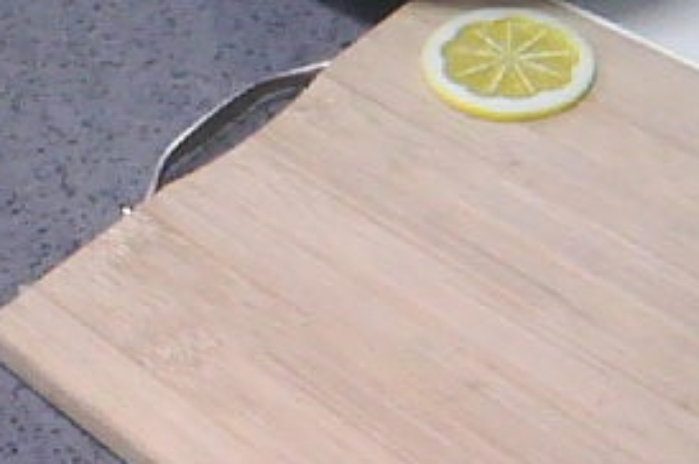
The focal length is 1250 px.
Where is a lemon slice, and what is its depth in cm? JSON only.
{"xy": [506, 65], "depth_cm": 43.3}
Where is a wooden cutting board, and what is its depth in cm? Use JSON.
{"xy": [644, 409], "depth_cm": 34.7}
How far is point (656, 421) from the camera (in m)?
0.34
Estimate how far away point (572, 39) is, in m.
0.44
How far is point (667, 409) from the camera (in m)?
0.35
